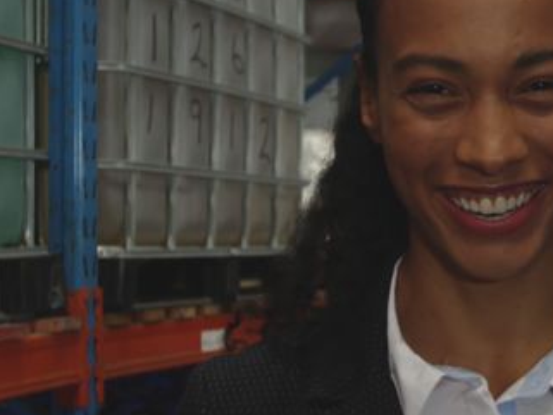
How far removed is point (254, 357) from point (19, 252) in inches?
41.7

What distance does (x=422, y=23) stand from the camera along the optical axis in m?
1.26

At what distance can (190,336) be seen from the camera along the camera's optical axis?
9.61ft

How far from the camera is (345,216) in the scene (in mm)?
1544

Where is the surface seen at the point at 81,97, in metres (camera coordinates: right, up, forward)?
(-0.36, 0.21, 2.43)

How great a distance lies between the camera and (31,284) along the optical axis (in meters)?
2.36

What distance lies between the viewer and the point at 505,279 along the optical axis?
1325mm

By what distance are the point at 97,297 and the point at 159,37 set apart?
57 cm

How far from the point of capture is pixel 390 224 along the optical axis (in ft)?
5.05

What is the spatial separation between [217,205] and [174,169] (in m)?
0.21

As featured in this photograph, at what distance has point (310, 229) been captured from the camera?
1544 millimetres

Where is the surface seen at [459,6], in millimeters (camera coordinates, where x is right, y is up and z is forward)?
(187, 207, 1239)

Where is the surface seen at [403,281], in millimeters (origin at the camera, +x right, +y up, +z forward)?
(148, -86, 1412)

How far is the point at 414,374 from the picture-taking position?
130 cm

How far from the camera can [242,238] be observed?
9.78 ft

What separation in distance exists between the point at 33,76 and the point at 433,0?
133cm
